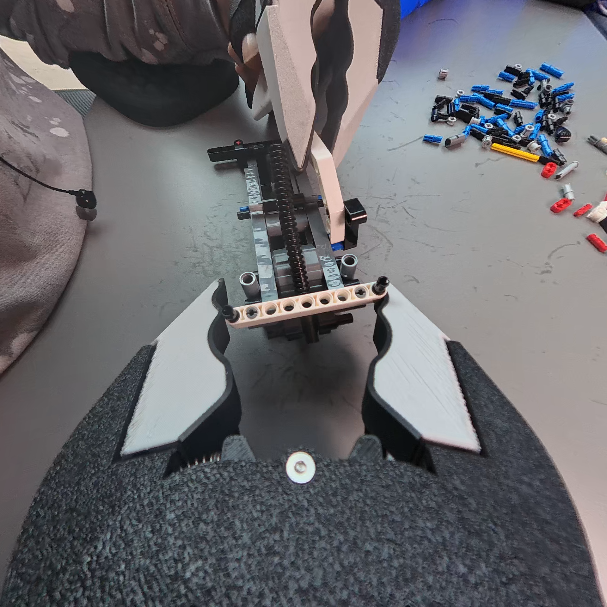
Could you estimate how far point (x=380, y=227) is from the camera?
20.2 cm
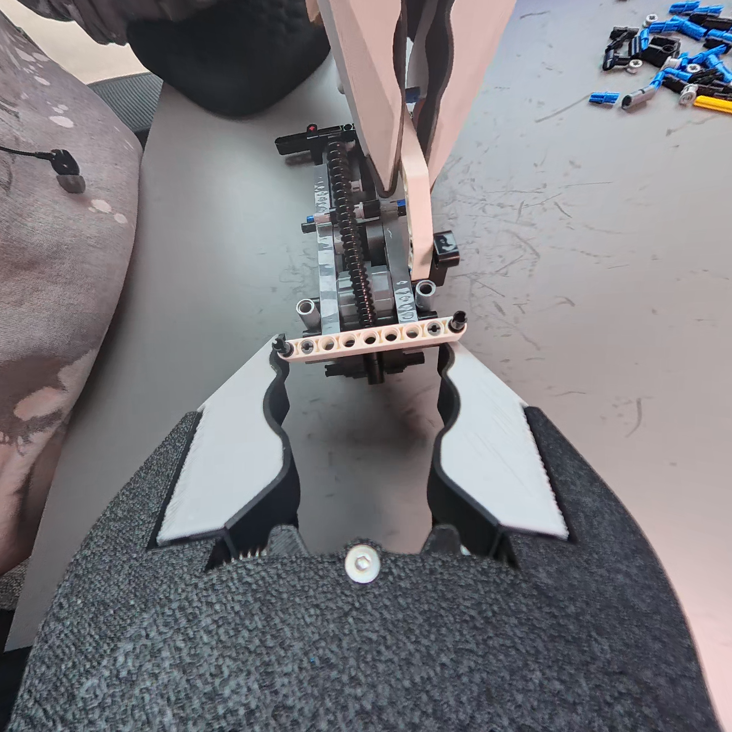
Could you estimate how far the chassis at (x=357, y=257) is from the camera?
12.5 cm
